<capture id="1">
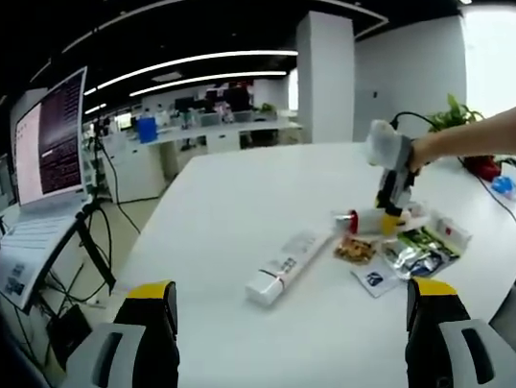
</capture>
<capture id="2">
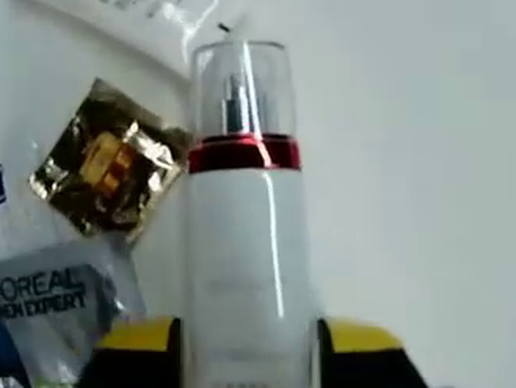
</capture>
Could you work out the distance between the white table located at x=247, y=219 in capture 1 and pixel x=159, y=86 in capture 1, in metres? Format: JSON {"value_m": 6.1}
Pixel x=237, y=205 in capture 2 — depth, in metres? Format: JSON {"value_m": 0.1}
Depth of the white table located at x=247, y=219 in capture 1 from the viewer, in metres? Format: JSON {"value_m": 0.4}
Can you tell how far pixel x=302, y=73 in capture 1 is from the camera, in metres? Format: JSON {"value_m": 2.6}
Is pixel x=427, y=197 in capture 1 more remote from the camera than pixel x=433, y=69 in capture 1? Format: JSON {"value": false}
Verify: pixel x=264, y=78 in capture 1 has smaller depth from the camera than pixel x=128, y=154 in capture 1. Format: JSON {"value": false}
